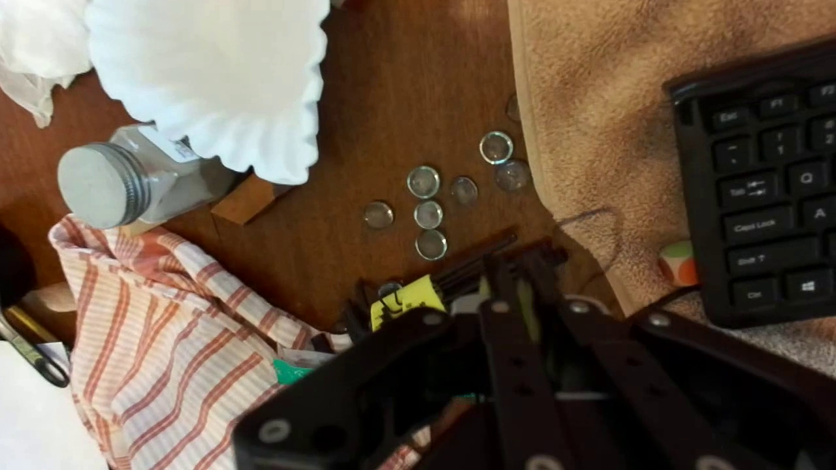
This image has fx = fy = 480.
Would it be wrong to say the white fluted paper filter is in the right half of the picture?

Yes

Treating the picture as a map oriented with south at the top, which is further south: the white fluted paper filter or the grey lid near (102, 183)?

The white fluted paper filter

